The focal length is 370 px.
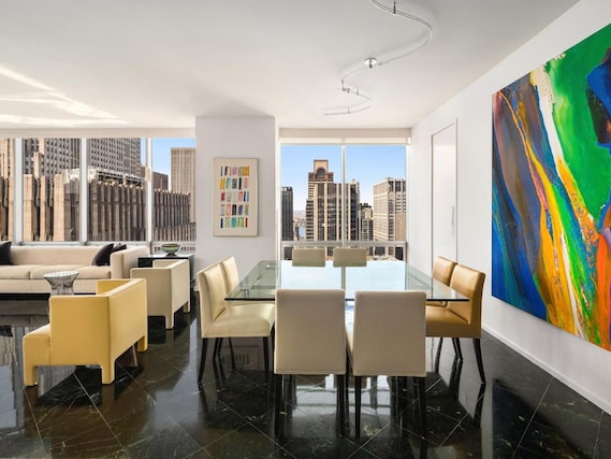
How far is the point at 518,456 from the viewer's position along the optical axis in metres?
1.93

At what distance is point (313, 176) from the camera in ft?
22.3

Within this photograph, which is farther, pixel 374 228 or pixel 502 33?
pixel 374 228

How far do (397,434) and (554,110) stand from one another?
100 inches

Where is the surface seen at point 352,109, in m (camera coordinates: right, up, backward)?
(0.67, 1.70, -5.27)

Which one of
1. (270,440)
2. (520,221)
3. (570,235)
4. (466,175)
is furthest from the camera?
(466,175)

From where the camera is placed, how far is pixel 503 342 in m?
3.60

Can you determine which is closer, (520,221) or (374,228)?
(520,221)

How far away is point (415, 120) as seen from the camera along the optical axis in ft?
19.7

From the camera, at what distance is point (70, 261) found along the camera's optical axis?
599cm

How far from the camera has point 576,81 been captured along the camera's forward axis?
255 cm

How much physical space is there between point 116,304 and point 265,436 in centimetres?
149

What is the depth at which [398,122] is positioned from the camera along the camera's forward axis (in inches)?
239

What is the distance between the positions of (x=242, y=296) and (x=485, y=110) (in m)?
3.16

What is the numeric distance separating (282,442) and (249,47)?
10.1ft

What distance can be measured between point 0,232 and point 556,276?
8.38m

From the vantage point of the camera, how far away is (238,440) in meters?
2.09

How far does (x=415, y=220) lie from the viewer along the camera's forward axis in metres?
6.42

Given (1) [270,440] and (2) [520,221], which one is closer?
(1) [270,440]

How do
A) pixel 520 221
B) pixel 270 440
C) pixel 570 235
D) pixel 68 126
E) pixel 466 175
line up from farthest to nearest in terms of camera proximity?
pixel 68 126 → pixel 466 175 → pixel 520 221 → pixel 570 235 → pixel 270 440

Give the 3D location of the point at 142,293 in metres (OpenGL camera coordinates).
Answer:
(-1.42, -0.56, -3.28)

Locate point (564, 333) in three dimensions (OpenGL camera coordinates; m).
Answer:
(1.95, -0.78, -2.77)

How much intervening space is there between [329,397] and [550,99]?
276cm
